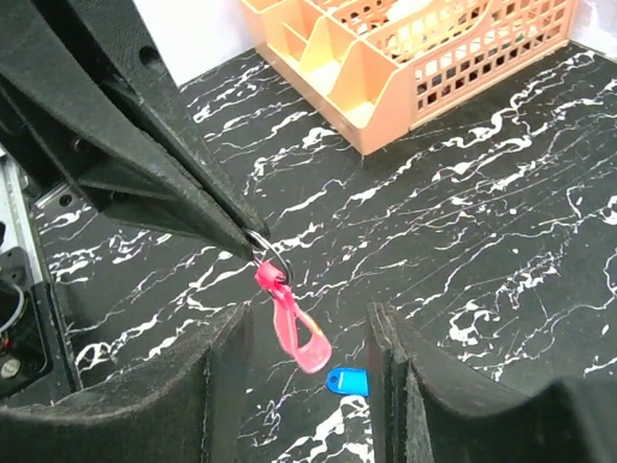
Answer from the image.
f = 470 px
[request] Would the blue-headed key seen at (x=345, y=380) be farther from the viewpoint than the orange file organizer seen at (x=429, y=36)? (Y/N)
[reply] N.
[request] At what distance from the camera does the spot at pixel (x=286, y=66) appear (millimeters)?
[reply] Maybe 660 mm.
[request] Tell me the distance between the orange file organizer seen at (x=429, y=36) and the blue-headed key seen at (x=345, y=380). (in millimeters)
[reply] About 445 mm, straight-line.
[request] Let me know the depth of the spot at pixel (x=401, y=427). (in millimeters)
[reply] The depth is 92 mm.
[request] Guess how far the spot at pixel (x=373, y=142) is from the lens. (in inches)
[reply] Looks like 21.7 in.
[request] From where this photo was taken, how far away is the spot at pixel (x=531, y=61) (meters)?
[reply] Around 0.596 m.
